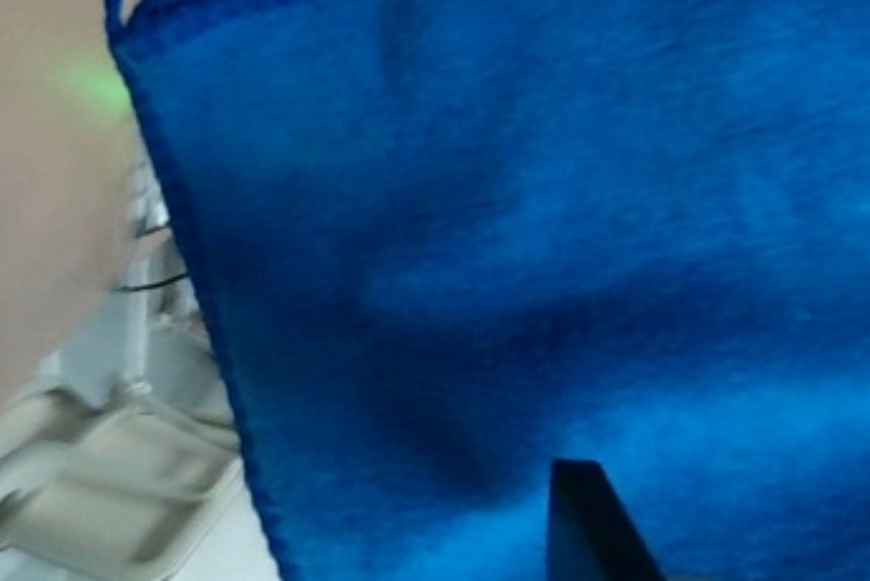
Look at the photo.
If the gripper were to line up with the towel at (x=642, y=293), would it shift left or right? -> right
please estimate depth for the towel at (x=642, y=293)
(in centimeters) -> about 18.0 cm
